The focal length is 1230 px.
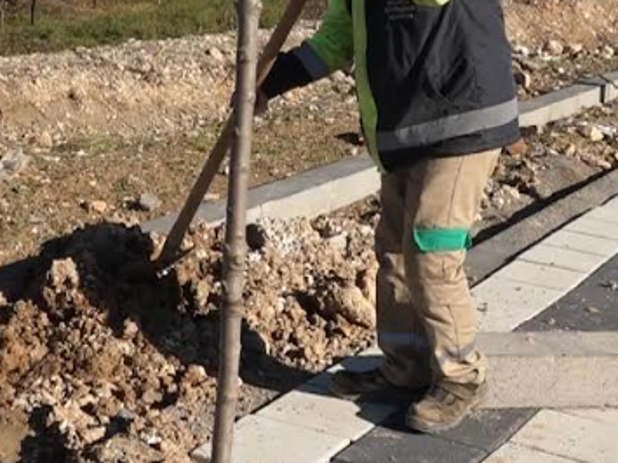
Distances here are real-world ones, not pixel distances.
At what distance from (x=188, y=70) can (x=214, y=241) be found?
4.37 meters

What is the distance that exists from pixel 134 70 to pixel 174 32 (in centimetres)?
631

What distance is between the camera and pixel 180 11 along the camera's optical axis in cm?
1725

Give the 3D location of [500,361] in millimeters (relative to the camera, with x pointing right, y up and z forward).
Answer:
(606, -411, 3932)

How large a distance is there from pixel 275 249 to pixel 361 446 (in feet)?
3.91

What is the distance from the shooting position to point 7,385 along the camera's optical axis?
385 cm

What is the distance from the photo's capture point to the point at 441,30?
3458 millimetres

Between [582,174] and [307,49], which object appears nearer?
[307,49]

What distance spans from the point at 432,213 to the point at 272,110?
497cm

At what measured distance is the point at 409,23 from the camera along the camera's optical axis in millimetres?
3462

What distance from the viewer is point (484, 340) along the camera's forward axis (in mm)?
4042

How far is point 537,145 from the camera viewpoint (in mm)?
7761

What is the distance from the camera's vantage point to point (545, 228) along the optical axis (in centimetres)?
597

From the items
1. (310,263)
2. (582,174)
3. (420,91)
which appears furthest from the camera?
(582,174)

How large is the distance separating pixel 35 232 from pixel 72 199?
0.46m

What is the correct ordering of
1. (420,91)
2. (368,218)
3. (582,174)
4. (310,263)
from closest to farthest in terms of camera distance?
(420,91) < (310,263) < (368,218) < (582,174)

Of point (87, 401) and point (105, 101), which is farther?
point (105, 101)

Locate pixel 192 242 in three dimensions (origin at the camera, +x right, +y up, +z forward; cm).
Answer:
(-43, -4, 447)

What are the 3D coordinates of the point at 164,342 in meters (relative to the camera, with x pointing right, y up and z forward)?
(-0.49, -0.38, 4.19)

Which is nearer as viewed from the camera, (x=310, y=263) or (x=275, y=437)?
(x=275, y=437)

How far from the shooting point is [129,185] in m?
6.35

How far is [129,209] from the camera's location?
6.02 metres

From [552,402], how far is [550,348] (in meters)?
0.18
